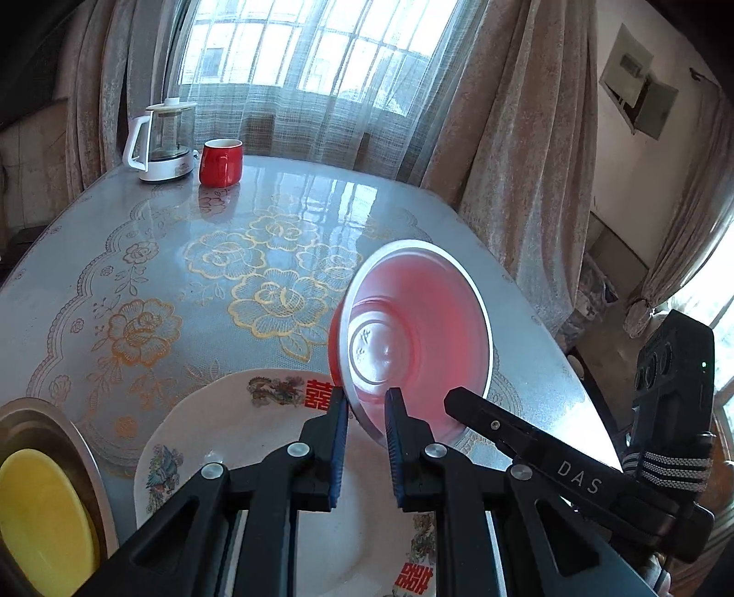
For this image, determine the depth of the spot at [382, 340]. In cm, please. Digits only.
17.5

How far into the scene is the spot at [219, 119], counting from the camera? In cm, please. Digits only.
68.8

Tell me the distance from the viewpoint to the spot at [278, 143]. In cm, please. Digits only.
83.3

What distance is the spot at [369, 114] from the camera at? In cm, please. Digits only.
82.7

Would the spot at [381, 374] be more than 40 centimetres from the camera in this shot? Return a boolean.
False

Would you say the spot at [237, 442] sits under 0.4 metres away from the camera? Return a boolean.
True

